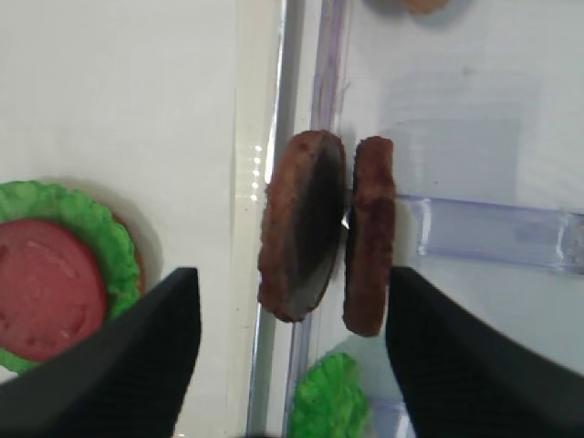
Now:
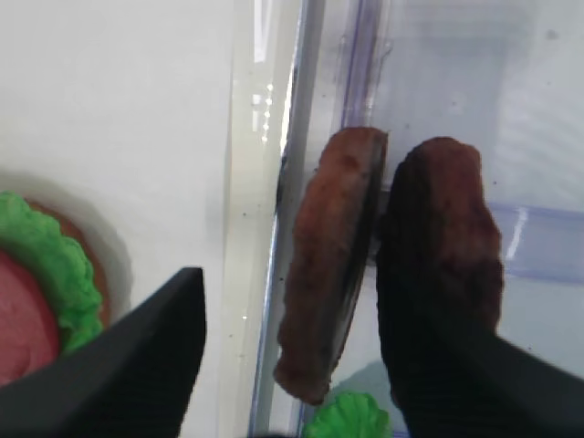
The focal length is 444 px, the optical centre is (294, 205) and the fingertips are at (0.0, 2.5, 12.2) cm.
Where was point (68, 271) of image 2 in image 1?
[116, 249]
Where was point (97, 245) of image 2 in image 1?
[138, 233]
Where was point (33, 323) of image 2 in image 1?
[90, 287]
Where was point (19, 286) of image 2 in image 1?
[81, 257]
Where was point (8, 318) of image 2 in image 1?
[72, 283]
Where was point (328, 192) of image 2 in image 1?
[286, 164]
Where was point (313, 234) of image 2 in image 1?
[276, 189]
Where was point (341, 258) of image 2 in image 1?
[294, 205]
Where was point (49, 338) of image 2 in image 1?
[101, 301]
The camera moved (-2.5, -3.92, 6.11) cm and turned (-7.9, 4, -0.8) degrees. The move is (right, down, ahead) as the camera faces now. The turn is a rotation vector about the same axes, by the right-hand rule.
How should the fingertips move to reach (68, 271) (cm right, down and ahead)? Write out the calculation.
In image 1: (116, 249)
Lens distortion: small
Without the rotation = (116, 249) rotated by (7.9, -4, 0.8) degrees = (79, 185)
Parallax in y = 185 − 271 = -86 px
Pixels from centre = 185 − 205 = -20 px
Depth = (focal length × move down − pixels from centre × move ahead) / parallax = (444 × (-3.92) − (-20) × 6.11) / (-86) = (-1740.48 − (-122.2)) / (-86) = -1618.28 / (-86) = 18.8 cm
Right of the camera ≈ -9.4 cm
Down from the camera ≈ 2.8 cm
From the fingertips = (right, down, depth) − fingertips = (-9.4, 2.8, 18.8) − (0.0, 2.5, 12.2) = (-9.4, 0.3, 6.6) cm
Between the fingers? no
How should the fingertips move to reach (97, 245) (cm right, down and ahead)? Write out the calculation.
In image 1: (138, 233)
Lens distortion: small
Without the rotation = (138, 233) rotated by (7.9, -4, 0.8) degrees = (102, 169)
Parallax in y = 169 − 245 = -76 px
Pixels from centre = 169 − 205 = -36 px
Depth = (focal length × move down − pixels from centre × move ahead) / parallax = (444 × (-3.92) − (-36) × 6.11) / (-76) = (-1740.48 − (-219.96)) / (-76) = -1520.52 / (-76) = 20.0 cm
Right of the camera = (x − centre x) × depth / focal length = (97 − 294) × 20.0 / 444 = -8.9 cm
Down from the camera = (y − centre y) × depth / focal length = (245 − 205) × 20.0 / 444 = 1.8 cm
From the fingertips = (right, down, depth) − fingertips = (-8.9, 1.8, 20.0) − (0.0, 2.5, 12.2) = (-8.9, -0.7, 7.8) cm
Between the fingers? no
